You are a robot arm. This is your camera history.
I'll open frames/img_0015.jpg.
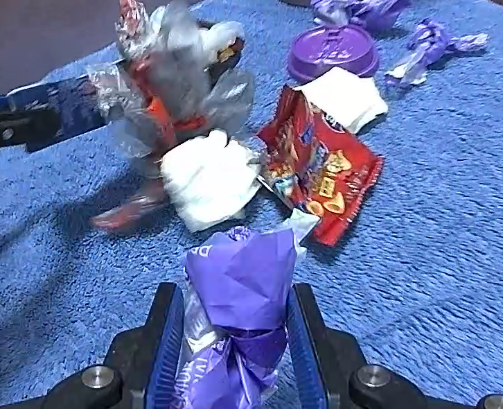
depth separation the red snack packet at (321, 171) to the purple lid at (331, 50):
10.7 centimeters
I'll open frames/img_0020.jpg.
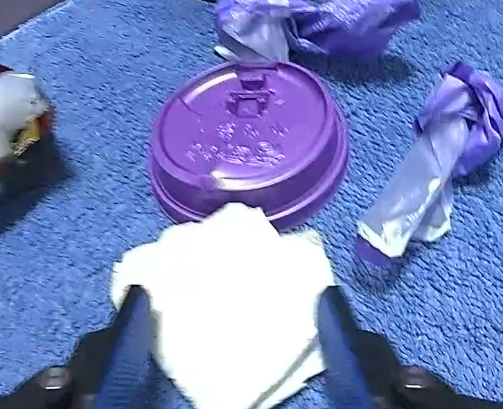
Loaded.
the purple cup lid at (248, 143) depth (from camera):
15.5 centimeters
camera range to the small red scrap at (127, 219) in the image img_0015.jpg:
26.6 centimeters
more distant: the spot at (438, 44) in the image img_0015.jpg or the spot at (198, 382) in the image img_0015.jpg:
the spot at (438, 44) in the image img_0015.jpg
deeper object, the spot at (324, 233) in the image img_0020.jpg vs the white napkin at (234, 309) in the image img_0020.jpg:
the spot at (324, 233) in the image img_0020.jpg
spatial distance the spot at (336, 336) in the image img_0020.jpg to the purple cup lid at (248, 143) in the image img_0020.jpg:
8.1 centimeters
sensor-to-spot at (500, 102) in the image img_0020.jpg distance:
13.7 centimeters
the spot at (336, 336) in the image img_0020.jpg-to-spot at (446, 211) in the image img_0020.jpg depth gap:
4.0 centimeters
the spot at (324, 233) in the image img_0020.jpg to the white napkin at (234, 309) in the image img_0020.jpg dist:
4.6 centimeters
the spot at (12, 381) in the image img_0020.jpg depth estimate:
13.0 centimeters
